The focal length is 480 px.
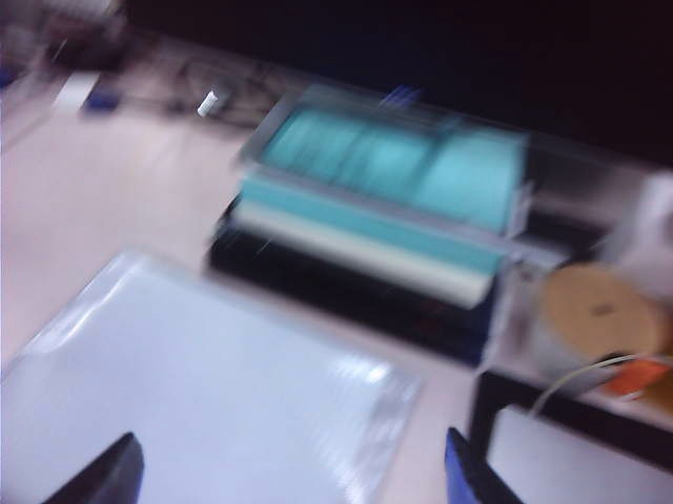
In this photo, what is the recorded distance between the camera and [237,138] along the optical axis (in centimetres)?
65.2

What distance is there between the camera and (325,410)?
414mm

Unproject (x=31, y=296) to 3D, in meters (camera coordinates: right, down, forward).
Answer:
(-0.299, 0.044, 0.461)

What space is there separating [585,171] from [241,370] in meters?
0.46

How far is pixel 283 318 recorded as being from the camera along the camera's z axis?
1.541 feet

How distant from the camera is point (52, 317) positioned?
0.45 m

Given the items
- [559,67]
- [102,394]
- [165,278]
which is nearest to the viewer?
[559,67]

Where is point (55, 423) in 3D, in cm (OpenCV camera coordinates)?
(-23.1, 13.9, 38.5)

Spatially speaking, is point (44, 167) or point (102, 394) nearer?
point (102, 394)

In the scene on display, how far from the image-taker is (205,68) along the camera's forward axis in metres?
0.65

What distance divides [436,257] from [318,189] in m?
0.13

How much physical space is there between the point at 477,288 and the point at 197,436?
26.7cm

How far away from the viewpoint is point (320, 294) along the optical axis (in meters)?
0.46

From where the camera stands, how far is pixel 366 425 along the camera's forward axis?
40.8 centimetres

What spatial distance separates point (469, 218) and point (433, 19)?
0.18m

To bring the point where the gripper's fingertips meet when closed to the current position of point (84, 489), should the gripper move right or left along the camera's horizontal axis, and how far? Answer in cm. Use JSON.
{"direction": "left", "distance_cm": 3.4}

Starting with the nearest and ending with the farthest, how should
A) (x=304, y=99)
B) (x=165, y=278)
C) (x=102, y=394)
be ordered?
(x=102, y=394) < (x=165, y=278) < (x=304, y=99)

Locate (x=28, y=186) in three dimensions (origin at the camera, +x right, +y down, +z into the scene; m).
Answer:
(-0.364, -0.075, 0.558)

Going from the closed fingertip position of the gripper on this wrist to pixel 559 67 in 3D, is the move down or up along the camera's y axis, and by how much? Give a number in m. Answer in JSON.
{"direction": "up", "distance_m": 0.167}

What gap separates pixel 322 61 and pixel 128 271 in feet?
0.93

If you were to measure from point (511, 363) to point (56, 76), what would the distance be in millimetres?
717

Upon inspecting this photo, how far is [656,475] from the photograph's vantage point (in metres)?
0.37

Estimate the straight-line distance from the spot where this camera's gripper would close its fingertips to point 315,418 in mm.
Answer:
330

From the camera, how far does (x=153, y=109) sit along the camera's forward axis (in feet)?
2.21

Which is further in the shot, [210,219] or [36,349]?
[210,219]

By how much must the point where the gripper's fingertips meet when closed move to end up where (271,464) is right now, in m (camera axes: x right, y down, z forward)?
(-0.047, 0.132, 0.284)

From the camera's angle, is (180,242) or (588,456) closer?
(588,456)
